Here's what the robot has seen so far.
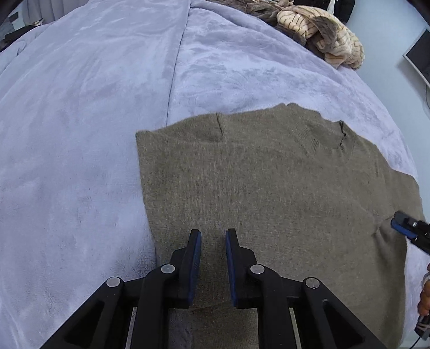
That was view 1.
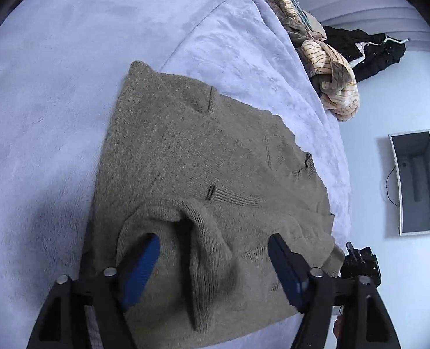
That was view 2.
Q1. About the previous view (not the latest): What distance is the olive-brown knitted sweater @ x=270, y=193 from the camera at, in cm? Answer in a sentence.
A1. The camera sees the olive-brown knitted sweater @ x=270, y=193 at a depth of 16.6 centimeters.

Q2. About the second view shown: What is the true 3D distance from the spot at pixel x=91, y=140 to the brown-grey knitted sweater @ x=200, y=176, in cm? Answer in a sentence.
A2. Between the spot at pixel x=91, y=140 and the brown-grey knitted sweater @ x=200, y=176, the distance is 9.1 centimeters.

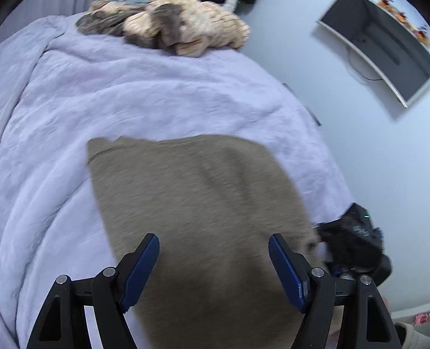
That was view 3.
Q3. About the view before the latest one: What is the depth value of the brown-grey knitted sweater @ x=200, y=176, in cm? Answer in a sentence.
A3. The camera sees the brown-grey knitted sweater @ x=200, y=176 at a depth of 14.8 centimeters.

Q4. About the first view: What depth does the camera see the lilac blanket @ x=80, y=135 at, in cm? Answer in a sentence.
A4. The distance from the camera to the lilac blanket @ x=80, y=135 is 15.3 centimeters.

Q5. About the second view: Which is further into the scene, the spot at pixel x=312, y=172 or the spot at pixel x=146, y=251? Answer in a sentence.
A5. When the spot at pixel x=312, y=172 and the spot at pixel x=146, y=251 are compared by camera distance, the farther is the spot at pixel x=312, y=172.

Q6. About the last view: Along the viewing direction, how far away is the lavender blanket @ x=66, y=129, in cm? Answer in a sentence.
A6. The z-distance from the camera to the lavender blanket @ x=66, y=129 is 18.9 centimeters.

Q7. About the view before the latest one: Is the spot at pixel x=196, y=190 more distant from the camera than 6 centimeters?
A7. Yes.

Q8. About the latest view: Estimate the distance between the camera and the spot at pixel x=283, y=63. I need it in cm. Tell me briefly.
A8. The spot at pixel x=283, y=63 sits 102.2 centimeters from the camera.

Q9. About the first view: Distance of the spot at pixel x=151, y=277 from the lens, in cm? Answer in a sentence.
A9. The distance between the lens and the spot at pixel x=151, y=277 is 6.6 centimeters.

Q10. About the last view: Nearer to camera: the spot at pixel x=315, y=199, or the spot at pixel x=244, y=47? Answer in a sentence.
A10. Out of the spot at pixel x=315, y=199 and the spot at pixel x=244, y=47, closest to the camera is the spot at pixel x=315, y=199.

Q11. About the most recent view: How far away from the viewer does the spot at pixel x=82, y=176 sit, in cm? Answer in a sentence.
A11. The spot at pixel x=82, y=176 is at a depth of 18.2 centimeters.

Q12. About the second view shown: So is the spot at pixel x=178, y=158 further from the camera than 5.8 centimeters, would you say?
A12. Yes.

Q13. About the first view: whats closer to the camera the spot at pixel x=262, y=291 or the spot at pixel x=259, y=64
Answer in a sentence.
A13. Comparing how far the spot at pixel x=262, y=291 and the spot at pixel x=259, y=64 are from the camera, the nearer is the spot at pixel x=262, y=291.

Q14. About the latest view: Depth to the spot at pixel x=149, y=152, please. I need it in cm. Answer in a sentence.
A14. The range from the camera to the spot at pixel x=149, y=152 is 20.8 centimeters.

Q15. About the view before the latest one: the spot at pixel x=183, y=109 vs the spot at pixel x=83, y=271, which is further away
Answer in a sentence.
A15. Ranking the spot at pixel x=183, y=109 and the spot at pixel x=83, y=271 by depth, the farther comes out as the spot at pixel x=183, y=109.

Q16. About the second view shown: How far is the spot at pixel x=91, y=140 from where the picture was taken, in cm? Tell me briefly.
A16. The spot at pixel x=91, y=140 sits 10.4 centimeters from the camera.

